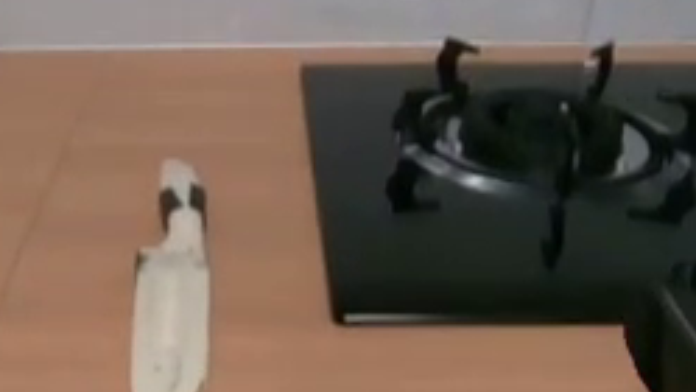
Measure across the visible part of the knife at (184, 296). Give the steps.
True span ≈ 4.4 cm
Opposite edges: (136, 293), (211, 298)
Span in the image = √((211 − 136)² + (298 − 293)²) = 75 px
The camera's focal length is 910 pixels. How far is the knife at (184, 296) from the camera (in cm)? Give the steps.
Depth = focal length × true span ÷ span in the image = 910 × 4.4 ÷ 75 = 53.4 cm
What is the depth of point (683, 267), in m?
0.552
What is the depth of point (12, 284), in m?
0.550
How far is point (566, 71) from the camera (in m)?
0.814
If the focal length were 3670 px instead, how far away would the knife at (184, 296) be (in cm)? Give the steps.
Depth = focal length × true span ÷ span in the image = 3670 × 4.4 ÷ 75 = 215.3 cm
